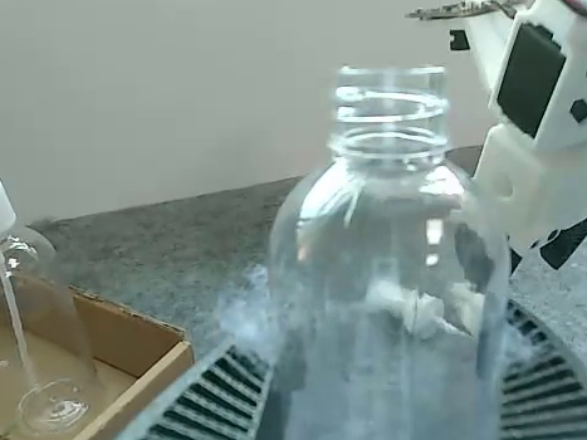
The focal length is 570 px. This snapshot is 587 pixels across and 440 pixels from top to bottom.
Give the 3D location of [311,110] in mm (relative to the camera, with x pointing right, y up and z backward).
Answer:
(14, 88, -457)

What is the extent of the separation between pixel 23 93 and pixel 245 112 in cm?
15.1

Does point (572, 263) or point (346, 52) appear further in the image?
point (346, 52)

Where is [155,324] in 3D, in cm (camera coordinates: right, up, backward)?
(-6.2, -4.8, -26.3)

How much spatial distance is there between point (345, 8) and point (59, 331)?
0.303 meters

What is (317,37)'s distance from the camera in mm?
433

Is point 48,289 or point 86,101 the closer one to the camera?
point 48,289

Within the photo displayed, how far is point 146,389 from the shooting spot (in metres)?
0.233

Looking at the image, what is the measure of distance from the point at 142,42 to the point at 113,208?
0.414 feet

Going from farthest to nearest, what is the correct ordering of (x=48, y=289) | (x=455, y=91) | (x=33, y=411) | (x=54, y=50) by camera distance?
(x=455, y=91) → (x=54, y=50) → (x=33, y=411) → (x=48, y=289)

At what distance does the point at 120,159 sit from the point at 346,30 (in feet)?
0.643

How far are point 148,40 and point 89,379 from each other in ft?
0.761

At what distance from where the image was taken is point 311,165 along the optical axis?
0.480 metres

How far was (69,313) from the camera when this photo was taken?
0.270 metres

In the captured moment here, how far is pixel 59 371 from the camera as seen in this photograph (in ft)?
0.928

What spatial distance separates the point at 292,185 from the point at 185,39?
0.446 ft

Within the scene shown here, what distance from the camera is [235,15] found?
0.411 meters

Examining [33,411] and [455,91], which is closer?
[33,411]

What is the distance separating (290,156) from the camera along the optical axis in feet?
1.544

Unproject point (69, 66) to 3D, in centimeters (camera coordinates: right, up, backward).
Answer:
(-15.0, 10.3, -39.7)

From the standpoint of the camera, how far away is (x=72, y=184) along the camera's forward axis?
0.431 metres

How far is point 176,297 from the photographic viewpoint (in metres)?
0.349

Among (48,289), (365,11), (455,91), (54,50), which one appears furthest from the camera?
(455,91)
